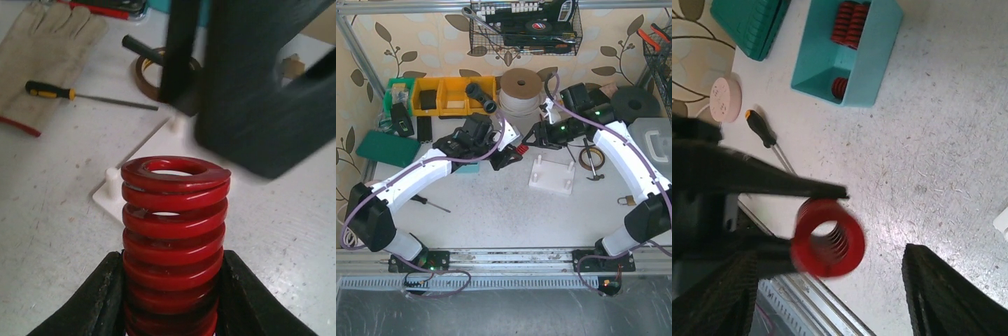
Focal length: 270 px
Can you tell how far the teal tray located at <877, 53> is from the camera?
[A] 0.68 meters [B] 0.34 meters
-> [B]
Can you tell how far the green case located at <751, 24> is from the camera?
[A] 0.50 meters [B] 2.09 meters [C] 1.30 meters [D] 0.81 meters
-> [A]
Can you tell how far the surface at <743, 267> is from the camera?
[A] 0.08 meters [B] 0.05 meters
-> [A]
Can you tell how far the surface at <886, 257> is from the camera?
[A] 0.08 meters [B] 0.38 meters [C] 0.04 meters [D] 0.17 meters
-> [B]
